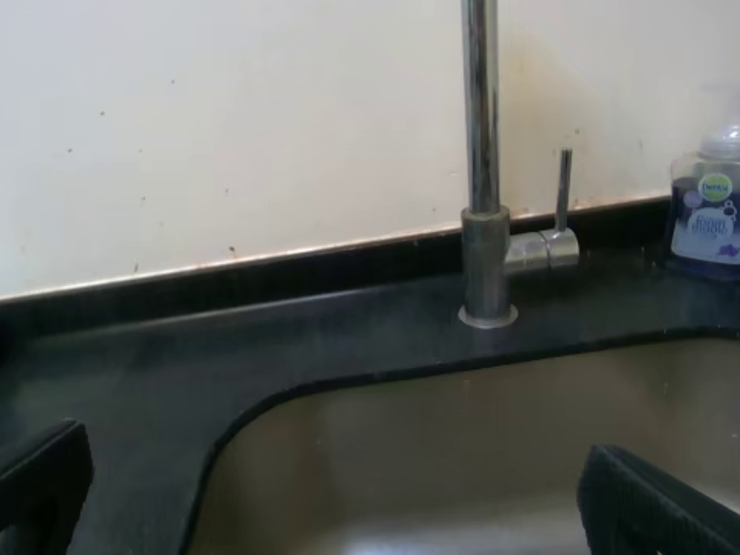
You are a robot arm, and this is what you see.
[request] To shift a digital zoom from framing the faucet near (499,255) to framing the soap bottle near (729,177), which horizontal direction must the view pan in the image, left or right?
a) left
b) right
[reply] b
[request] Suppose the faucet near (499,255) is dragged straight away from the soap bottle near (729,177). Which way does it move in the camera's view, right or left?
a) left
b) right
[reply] a
